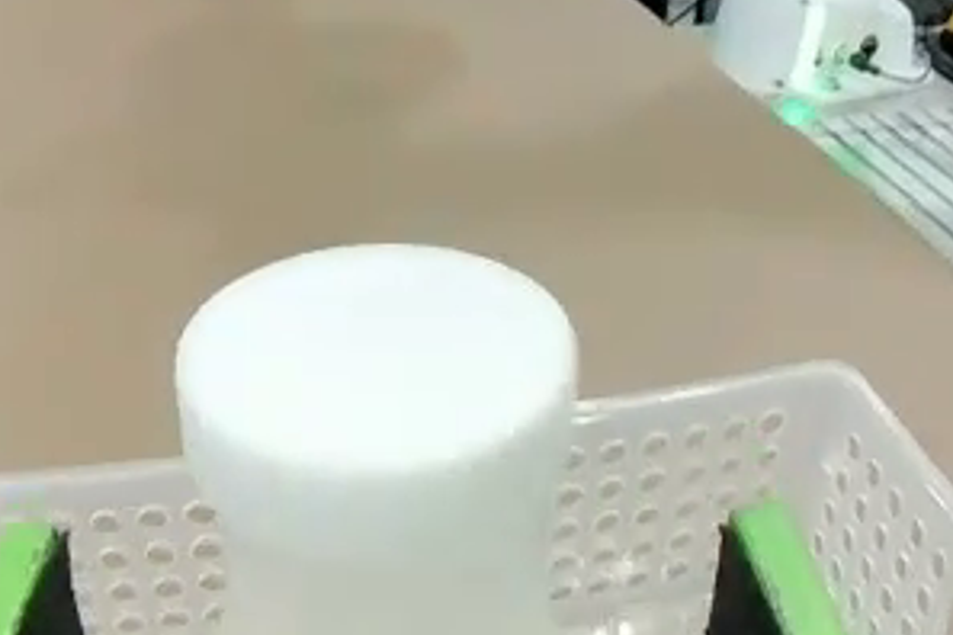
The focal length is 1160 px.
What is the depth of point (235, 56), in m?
0.738
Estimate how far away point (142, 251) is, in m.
0.521
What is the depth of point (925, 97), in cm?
101.3
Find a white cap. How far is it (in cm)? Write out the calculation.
Position in the image: (373, 392)
Edge pixels: (179, 393), (573, 410)
Size in pixels = √((573 − 179)² + (410 − 393)²) = 394 px
Actual size ≈ 4.8 cm
Distance = focal length × actual size ÷ size in pixels = 1160 × 4.8 ÷ 394 = 14.1 cm
